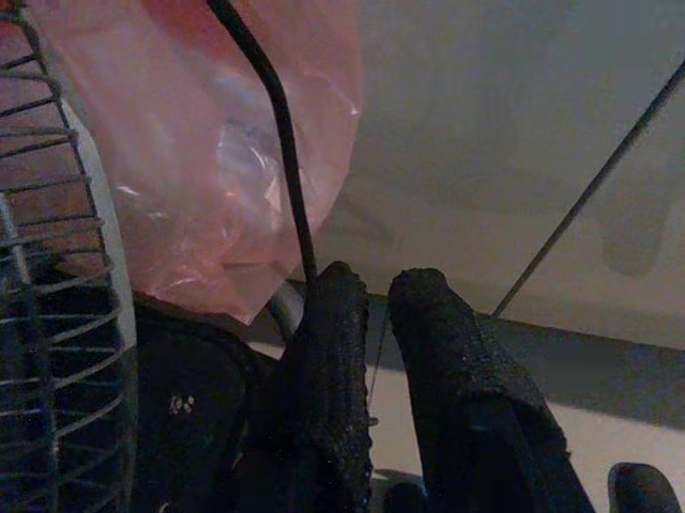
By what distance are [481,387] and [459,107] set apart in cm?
25.1

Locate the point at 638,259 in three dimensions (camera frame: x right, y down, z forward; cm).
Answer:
(27.6, -0.1, 40.2)

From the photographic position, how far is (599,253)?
406mm

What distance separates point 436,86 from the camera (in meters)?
0.265

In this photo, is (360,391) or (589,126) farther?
(589,126)

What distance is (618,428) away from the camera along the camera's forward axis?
1.906 feet

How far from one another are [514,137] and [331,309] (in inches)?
10.19

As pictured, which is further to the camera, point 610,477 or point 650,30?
point 610,477

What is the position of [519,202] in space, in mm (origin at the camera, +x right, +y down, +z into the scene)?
(145, -48, 358)

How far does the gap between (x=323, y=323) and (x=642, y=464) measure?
670 mm

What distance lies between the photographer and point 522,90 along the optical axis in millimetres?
255

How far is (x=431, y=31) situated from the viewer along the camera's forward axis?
232 millimetres

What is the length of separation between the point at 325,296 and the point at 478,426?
3.9 centimetres

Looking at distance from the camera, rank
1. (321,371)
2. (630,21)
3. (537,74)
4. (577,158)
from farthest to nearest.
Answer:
(577,158) > (537,74) > (630,21) > (321,371)

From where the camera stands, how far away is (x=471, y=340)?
0.224 ft

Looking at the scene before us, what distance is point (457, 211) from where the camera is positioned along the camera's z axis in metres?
0.389

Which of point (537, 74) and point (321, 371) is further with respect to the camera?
point (537, 74)

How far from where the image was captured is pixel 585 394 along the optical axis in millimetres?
598

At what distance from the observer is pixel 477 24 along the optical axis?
223mm

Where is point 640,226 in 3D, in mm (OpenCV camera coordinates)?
(244, -28, 353)

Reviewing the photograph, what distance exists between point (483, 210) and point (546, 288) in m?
0.177

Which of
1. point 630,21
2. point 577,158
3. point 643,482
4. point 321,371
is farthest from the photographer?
point 643,482

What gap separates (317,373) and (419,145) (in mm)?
280
